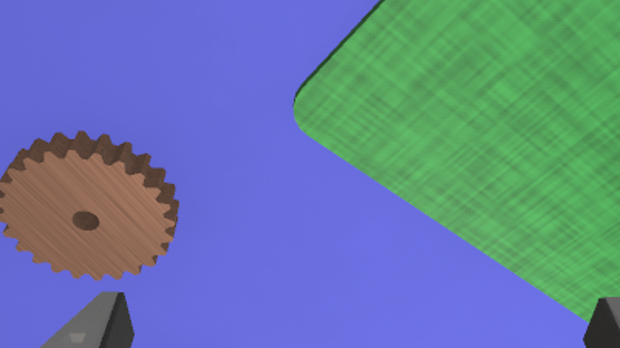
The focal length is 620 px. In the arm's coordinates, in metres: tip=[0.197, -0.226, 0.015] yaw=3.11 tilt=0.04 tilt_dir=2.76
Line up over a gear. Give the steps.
Gear: pixel (90, 184)
Spot straight below the gripper: (345, 168)
Gap right in the picture ≈ -0.075 m
Gap up in the picture ≈ 0.003 m
Picture right, in the arm's axes = (cos(yaw), sin(yaw)) = (cos(3.11), sin(3.11)) = (-1.000, 0.032)
Picture up, in the arm's axes = (-sin(yaw), cos(yaw)) = (-0.032, -1.000)
Move = gap right × picture right + gap up × picture up = -0.075 × (-1.000, 0.032) + 0.003 × (-0.032, -1.000) = (0.075, -0.005) m
Goal = tip + move = (0.197, -0.226) + (0.075, -0.005) = (0.272, -0.231) m
Length of the move = √(0.075² + (-0.005)²) = 0.075 m
Already lined up (within 0.02 m)? 0.075 ≥ 0.02, so no
